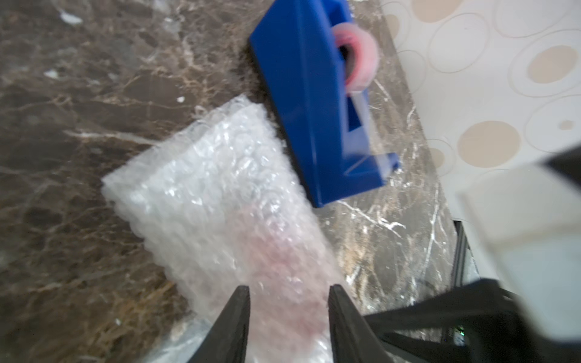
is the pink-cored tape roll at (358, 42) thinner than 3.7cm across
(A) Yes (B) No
A
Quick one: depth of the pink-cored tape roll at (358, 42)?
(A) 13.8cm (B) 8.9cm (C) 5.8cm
A
